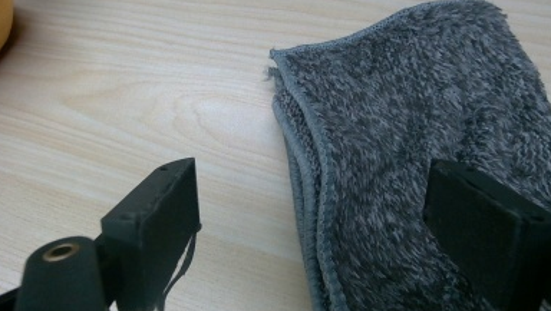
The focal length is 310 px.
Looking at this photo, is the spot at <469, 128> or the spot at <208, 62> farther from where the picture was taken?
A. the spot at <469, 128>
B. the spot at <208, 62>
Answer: B. the spot at <208, 62>
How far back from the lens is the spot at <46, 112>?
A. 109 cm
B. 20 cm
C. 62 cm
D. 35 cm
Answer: B. 20 cm
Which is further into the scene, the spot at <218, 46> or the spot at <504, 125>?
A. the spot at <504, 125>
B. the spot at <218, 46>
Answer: B. the spot at <218, 46>
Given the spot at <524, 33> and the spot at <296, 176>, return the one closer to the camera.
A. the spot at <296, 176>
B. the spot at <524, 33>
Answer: A. the spot at <296, 176>
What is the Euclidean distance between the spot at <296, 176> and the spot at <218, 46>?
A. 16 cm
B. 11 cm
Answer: B. 11 cm
